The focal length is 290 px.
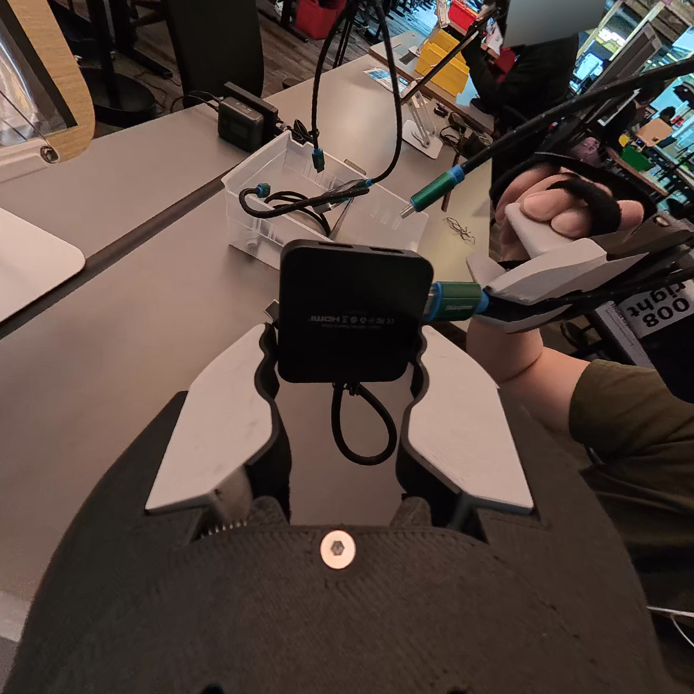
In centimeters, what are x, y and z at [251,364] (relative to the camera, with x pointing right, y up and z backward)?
(-3.3, -0.6, -10.0)

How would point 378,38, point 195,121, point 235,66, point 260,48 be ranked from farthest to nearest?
point 378,38
point 260,48
point 235,66
point 195,121

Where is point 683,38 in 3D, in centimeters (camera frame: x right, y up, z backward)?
(473.2, 433.6, -409.2)

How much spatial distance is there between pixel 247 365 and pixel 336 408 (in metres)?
0.064

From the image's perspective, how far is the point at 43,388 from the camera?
268 millimetres

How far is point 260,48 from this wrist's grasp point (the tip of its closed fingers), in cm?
129.7

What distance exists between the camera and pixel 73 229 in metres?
0.358

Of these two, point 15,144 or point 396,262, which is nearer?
point 396,262

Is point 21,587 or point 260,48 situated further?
point 260,48

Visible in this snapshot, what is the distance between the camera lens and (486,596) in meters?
0.045

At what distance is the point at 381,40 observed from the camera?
437.1 centimetres

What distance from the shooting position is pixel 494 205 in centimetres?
22.9

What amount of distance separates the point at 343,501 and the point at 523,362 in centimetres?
29.6

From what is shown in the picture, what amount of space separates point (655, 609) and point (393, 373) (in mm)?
353

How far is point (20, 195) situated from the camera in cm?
35.4

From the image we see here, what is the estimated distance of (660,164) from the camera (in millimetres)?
3785

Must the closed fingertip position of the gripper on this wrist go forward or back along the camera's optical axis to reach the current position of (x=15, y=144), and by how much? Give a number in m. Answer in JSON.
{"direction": "forward", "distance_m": 0.077}

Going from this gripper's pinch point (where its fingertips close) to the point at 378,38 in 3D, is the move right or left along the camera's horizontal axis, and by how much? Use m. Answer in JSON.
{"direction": "right", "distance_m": 0.474}

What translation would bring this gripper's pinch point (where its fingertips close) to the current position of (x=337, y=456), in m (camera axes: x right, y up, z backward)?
(-0.011, -0.137, -0.198)

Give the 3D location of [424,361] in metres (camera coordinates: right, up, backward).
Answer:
(0.027, -0.005, -0.101)

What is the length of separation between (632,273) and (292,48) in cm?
418.0

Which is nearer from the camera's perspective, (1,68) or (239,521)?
(239,521)

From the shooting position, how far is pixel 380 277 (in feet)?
0.368

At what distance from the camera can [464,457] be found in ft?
0.227

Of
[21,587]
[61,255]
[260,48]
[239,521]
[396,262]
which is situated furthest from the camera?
[260,48]

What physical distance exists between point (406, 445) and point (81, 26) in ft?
9.053

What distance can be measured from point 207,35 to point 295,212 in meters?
0.606
